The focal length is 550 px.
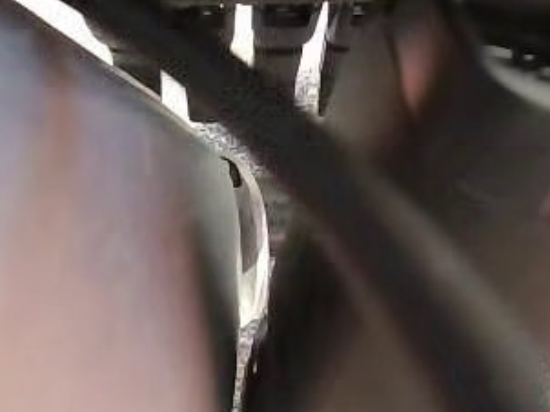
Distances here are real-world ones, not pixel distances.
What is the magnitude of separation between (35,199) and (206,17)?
0.053 m

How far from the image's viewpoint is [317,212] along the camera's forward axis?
0.201ft

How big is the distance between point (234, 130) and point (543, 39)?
35mm

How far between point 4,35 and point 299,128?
35 mm

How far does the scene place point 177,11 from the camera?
6.2 cm

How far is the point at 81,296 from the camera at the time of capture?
0.069m

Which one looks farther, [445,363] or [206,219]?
[206,219]

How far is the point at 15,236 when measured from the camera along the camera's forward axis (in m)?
0.061

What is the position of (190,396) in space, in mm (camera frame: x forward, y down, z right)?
(87, 28, -13)

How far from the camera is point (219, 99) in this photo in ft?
0.197

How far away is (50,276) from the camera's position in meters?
0.065

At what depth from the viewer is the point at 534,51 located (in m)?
0.060

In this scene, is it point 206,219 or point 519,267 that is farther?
point 206,219

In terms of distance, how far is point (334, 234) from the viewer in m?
0.061

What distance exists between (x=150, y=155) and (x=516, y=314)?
5.0 cm

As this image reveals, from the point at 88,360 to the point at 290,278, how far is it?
30mm

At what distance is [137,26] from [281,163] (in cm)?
2.3

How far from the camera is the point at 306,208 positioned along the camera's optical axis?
62mm

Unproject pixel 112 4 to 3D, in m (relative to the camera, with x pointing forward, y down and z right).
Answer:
(0.061, -0.023, -0.018)

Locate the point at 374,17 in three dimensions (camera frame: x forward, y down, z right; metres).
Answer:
(0.065, -0.022, 0.012)

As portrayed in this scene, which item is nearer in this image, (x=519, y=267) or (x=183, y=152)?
(x=519, y=267)
